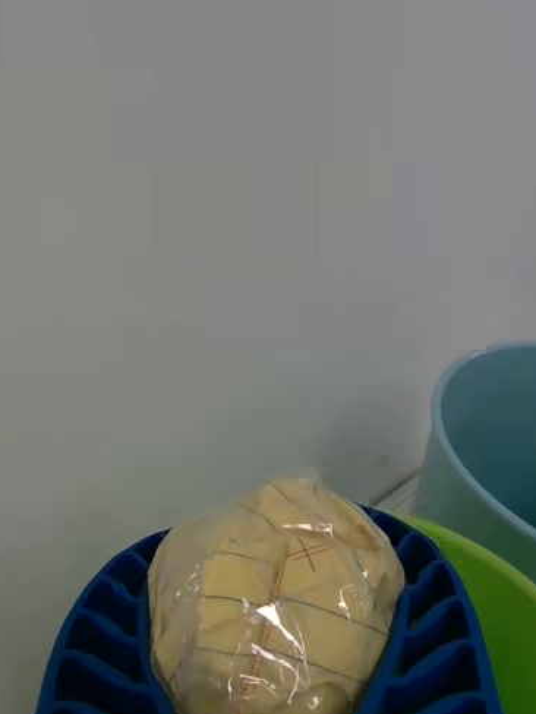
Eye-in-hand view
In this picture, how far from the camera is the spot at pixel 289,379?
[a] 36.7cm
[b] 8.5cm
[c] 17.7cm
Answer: [a]
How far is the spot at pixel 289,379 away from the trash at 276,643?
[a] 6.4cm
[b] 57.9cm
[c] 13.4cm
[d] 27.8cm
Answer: [d]
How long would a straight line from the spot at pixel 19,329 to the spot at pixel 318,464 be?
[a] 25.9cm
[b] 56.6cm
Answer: [a]
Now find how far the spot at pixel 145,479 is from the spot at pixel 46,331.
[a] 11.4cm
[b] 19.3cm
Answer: [a]
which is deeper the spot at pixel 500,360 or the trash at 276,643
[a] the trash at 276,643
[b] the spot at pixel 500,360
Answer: [b]
